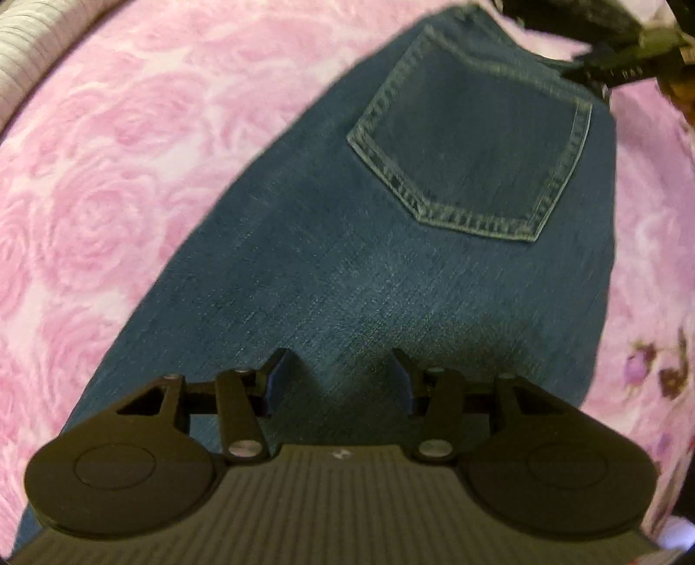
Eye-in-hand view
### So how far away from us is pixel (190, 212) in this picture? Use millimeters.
182

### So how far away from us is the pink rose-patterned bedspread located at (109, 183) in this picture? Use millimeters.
188

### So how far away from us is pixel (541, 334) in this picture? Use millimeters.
149

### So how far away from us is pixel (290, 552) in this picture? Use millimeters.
36

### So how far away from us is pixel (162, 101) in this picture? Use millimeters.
207

